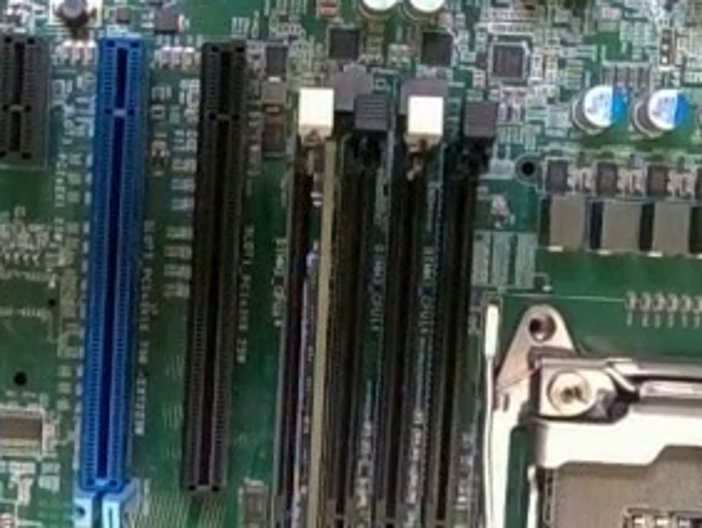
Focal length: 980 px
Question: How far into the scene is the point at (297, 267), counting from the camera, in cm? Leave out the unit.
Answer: 20.1

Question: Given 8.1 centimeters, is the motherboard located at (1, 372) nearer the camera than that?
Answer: no

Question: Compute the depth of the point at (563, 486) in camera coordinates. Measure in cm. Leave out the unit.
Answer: 20.6

